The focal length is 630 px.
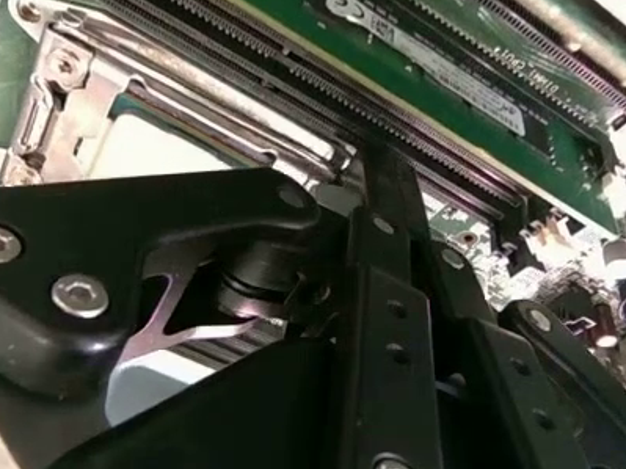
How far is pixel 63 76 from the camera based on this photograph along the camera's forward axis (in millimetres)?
147

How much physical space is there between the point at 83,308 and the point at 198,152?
90 millimetres

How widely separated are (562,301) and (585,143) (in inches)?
2.50

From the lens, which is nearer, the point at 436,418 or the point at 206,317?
the point at 436,418

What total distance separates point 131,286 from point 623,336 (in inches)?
6.74

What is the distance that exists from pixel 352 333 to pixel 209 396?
2.1 cm

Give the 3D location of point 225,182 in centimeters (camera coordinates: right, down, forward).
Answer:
(-1.5, -0.9, 10.8)

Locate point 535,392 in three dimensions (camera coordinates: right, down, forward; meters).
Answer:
(0.031, 0.022, 0.085)

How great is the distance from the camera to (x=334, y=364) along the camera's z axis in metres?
0.08

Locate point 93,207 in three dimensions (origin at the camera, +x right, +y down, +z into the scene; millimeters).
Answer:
(-30, -4, 87)

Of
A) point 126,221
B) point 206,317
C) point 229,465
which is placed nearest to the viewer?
point 229,465

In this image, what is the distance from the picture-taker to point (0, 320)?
2.67 inches

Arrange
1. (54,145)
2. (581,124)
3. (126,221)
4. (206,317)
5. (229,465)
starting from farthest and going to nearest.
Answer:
1. (54,145)
2. (581,124)
3. (206,317)
4. (126,221)
5. (229,465)

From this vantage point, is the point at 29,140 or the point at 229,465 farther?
the point at 29,140

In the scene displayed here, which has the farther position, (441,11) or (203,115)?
(203,115)

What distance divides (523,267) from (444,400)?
0.07 metres

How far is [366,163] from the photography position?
0.14 metres

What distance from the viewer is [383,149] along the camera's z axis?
0.482 ft

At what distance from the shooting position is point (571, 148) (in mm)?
135

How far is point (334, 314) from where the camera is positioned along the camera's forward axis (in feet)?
0.31

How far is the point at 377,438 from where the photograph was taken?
0.219ft

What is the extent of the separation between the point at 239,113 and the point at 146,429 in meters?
0.10

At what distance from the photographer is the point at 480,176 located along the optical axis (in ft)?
0.50
